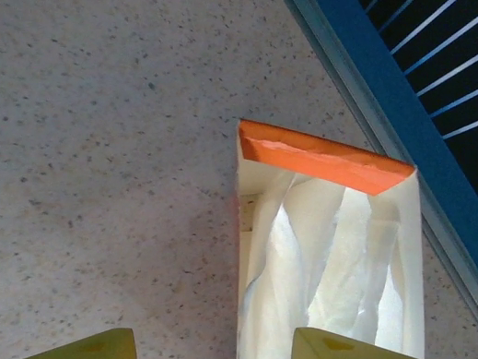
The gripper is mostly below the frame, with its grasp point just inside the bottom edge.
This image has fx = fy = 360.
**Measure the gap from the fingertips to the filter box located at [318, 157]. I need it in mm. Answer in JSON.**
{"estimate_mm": 60}

